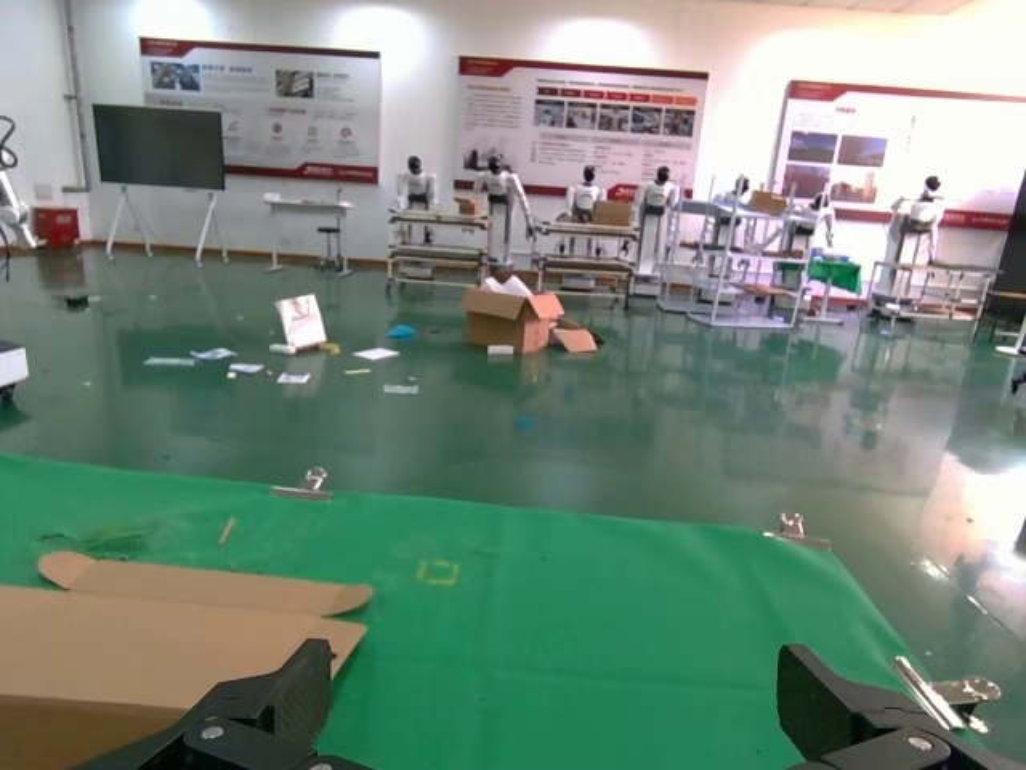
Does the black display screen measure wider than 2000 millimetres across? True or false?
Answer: False.
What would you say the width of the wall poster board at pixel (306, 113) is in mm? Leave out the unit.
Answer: 1412
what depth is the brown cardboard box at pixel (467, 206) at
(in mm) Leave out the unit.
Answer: 6644
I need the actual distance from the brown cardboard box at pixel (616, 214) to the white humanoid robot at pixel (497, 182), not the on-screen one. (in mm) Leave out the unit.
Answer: 1404
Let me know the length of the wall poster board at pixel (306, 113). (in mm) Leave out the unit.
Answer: 2682
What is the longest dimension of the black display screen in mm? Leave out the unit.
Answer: 1364
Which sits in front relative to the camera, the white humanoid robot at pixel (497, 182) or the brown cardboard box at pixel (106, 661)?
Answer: brown cardboard box
